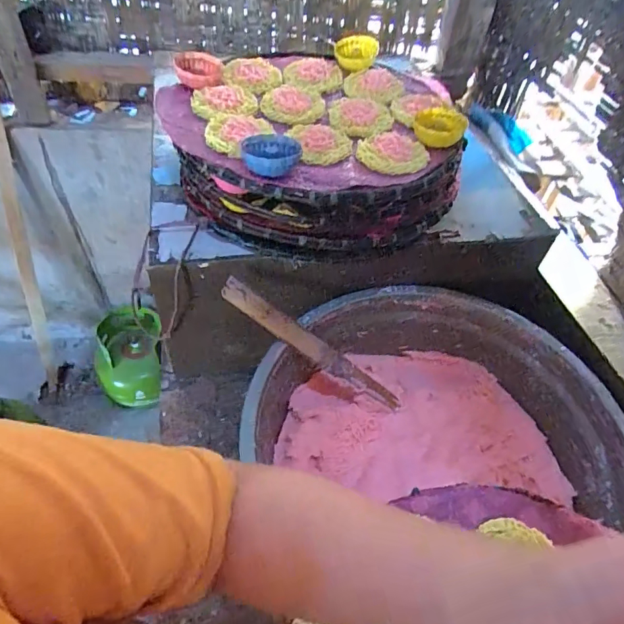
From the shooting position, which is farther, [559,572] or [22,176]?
[22,176]

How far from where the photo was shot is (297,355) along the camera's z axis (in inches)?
21.45

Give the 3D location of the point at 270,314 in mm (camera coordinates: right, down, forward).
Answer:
(-48, 3, 525)

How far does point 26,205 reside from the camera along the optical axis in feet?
3.93

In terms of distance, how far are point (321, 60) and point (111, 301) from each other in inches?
44.62

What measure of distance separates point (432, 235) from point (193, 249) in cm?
28.8

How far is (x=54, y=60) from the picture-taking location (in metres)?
1.01

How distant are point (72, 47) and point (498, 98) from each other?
40.03 inches

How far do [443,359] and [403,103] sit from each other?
13.73 inches

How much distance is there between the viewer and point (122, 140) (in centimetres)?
110.6

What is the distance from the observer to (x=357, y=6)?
3.508 feet

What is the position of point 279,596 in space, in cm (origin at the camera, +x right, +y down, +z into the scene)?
(-1.9, 16.3, 26.2)

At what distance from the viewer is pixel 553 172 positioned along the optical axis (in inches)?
37.58

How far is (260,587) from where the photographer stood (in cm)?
26.3

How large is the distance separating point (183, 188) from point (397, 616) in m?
0.51

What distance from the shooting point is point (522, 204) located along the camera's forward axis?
0.65 m

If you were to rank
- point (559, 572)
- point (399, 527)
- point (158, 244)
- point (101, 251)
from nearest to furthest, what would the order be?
1. point (559, 572)
2. point (399, 527)
3. point (158, 244)
4. point (101, 251)

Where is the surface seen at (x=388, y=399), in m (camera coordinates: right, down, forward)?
(0.095, 0.110, 0.570)

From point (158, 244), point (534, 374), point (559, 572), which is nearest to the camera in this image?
point (559, 572)

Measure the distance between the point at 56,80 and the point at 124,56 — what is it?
0.546 feet

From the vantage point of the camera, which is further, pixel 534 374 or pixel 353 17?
pixel 353 17

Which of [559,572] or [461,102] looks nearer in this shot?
[559,572]

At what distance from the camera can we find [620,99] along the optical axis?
73.0 centimetres
